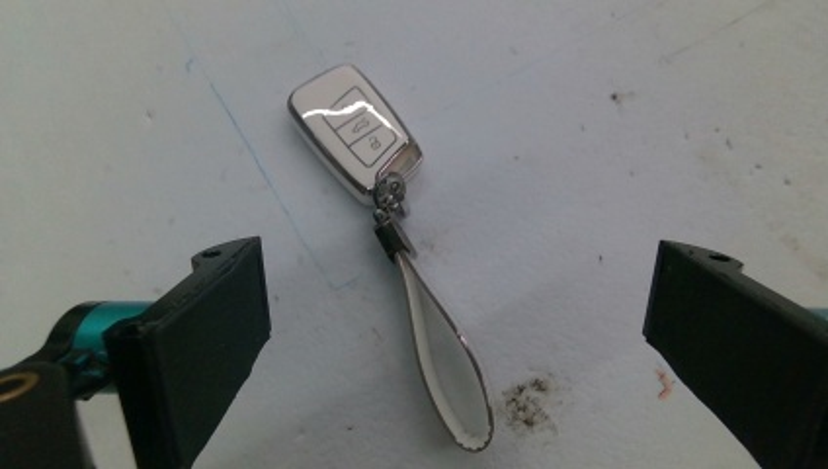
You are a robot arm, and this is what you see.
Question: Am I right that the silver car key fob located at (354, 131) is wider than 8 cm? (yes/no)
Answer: No

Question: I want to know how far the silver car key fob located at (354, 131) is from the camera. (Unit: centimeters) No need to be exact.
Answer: Approx. 19 cm

